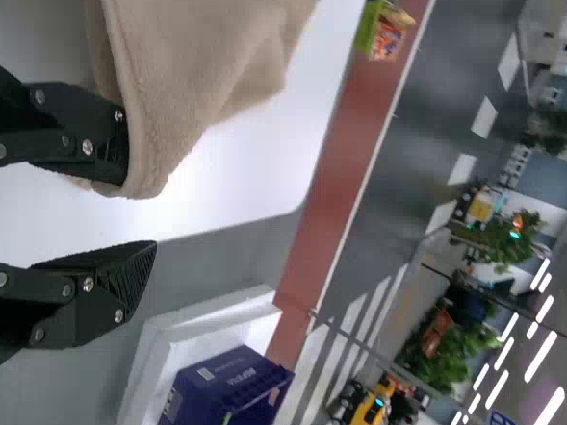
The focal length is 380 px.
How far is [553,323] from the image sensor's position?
7.834 meters

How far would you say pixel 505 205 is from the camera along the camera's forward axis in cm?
1270.5

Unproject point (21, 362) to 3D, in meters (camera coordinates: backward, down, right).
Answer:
(-1.197, 0.482, -0.835)

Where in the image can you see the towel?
(189, 63)

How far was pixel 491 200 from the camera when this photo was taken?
7.903 m

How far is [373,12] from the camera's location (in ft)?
5.910

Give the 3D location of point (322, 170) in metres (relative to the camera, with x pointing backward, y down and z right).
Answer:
(-2.438, -0.269, 0.253)

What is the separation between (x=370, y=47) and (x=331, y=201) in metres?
1.163

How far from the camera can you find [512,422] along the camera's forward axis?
2712 millimetres

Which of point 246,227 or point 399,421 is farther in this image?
point 399,421

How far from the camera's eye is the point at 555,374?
5916 millimetres

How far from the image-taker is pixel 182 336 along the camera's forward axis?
1.629 meters

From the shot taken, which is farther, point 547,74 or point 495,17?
point 547,74

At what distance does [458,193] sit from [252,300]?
6500 millimetres

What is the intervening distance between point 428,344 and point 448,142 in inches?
292.99

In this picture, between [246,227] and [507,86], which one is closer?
[246,227]

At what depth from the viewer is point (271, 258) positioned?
7.742 feet

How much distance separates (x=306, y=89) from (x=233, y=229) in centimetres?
146.2
